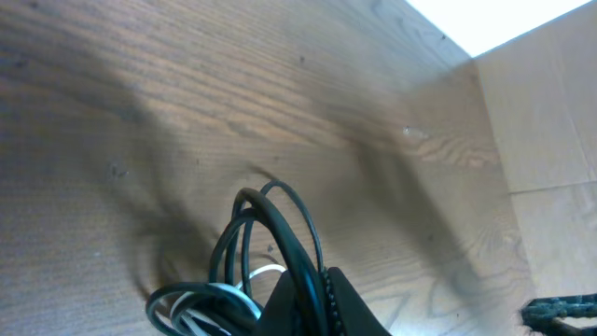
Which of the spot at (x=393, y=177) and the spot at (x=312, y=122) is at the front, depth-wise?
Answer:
the spot at (x=312, y=122)
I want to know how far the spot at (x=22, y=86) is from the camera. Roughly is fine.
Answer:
17 centimetres
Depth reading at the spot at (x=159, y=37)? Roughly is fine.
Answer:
23 centimetres
